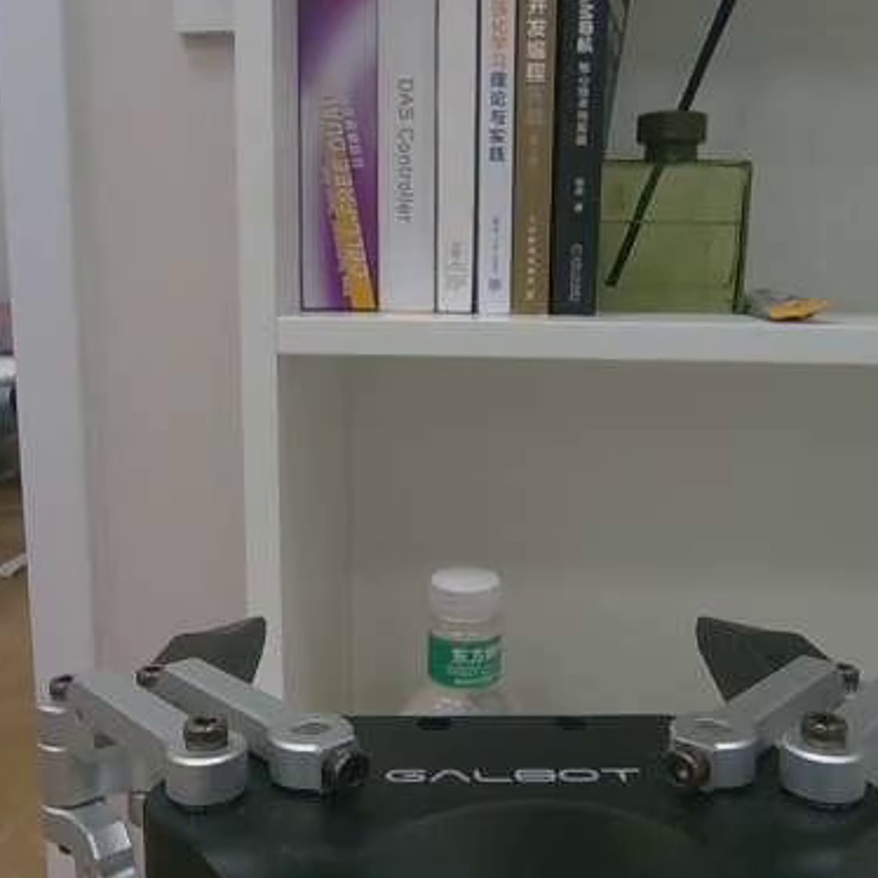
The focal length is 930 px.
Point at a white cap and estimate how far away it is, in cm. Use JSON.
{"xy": [465, 592], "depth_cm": 48.9}
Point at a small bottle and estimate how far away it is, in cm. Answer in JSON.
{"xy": [465, 646], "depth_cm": 49.2}
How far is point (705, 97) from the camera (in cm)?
64.7
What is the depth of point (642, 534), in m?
0.703
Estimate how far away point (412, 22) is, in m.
0.478
